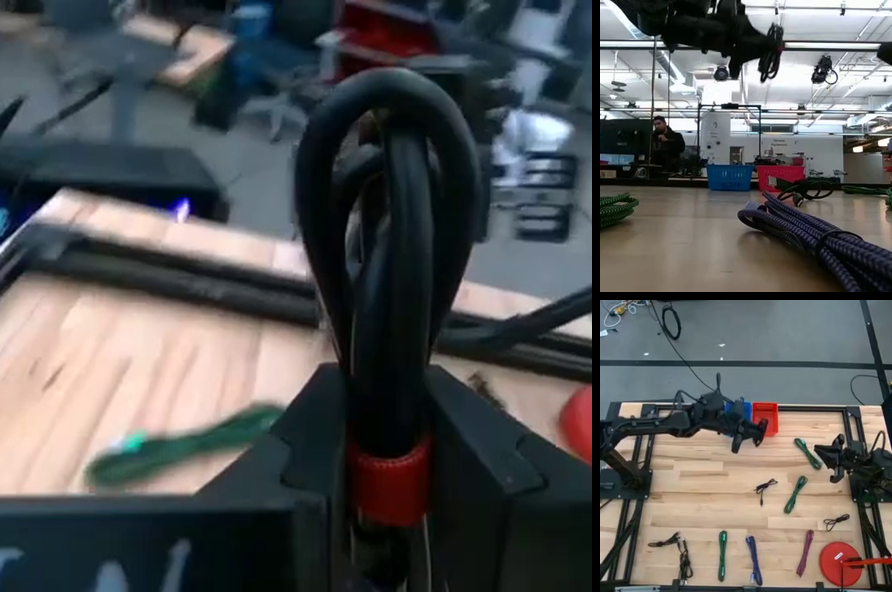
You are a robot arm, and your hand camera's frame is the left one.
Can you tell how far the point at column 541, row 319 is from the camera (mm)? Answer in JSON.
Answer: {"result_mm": 567}
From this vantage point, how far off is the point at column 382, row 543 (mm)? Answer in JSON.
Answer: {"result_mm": 93}
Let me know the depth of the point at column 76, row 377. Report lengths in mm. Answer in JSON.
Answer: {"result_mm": 464}
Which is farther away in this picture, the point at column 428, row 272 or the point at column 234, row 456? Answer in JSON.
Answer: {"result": "point at column 234, row 456"}
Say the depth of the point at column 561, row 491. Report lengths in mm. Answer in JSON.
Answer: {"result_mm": 56}
